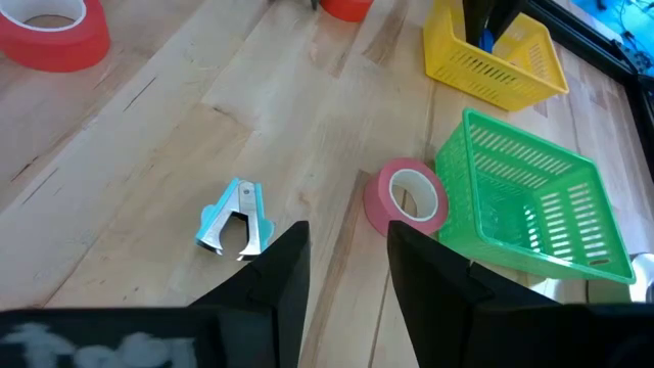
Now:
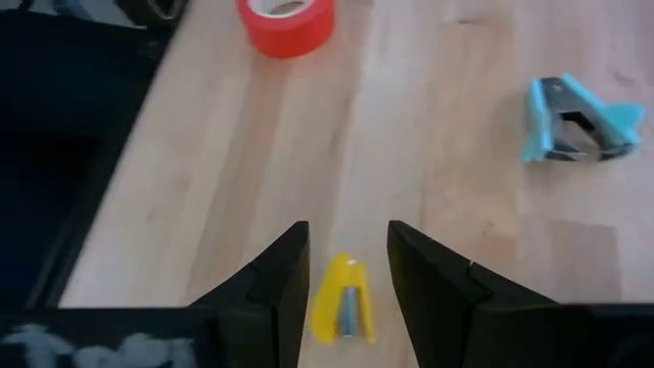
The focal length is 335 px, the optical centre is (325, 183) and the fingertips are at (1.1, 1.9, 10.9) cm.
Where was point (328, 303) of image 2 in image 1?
out of view
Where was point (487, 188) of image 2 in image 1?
[152, 258]
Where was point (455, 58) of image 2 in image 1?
[192, 136]
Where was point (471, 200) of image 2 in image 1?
[131, 265]
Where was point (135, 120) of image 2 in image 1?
out of view
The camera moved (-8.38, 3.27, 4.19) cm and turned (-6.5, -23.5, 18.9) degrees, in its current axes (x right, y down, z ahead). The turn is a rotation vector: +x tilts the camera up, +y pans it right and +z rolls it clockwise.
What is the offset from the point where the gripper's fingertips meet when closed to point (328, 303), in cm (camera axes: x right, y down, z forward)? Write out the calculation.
Same point in image 1: out of view, so can't triangulate
Depth by eye ≈ 16.1 cm
Right of the camera = (x - centre x) * depth / focal length = (328 - 325) * 16.1 / 335 = 0.1 cm
Down from the camera = (y - centre y) * depth / focal length = (303 - 183) * 16.1 / 335 = 5.8 cm
From the fingertips = (right, down, depth) - fingertips = (0.1, 5.8, 16.1) - (1.1, 1.9, 10.9) = (-1.0, 3.9, 5.2) cm
Between the fingers? no
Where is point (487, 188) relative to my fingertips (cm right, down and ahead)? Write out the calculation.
Same point in image 1: (152, 258)
Lens distortion: small
Without the rotation = (152, 258) rotated by (6.5, 23.5, -18.9) degrees = (325, 238)
Parallax in x = 325 - 487 = -162 px
Pixels from centre = 325 - 325 = 0 px
Depth = (focal length * move right - pixels from centre * move ahead) / parallax = (335 * (-8.38) - 0 * 4.19) / (-162) = (-2807.3 - 0) / (-162) = -2807.3 / (-162) = 17.3 cm
Right of the camera = (x - centre x) * depth / focal length = (487 - 325) * 17.3 / 335 = 8.4 cm
Down from the camera = (y - centre y) * depth / focal length = (188 - 183) * 17.3 / 335 = 0.3 cm
From the fingertips = (right, down, depth) - fingertips = (8.4, 0.3, 17.3) - (1.1, 1.9, 10.9) = (7.3, -1.6, 6.4) cm
Between the fingers? no
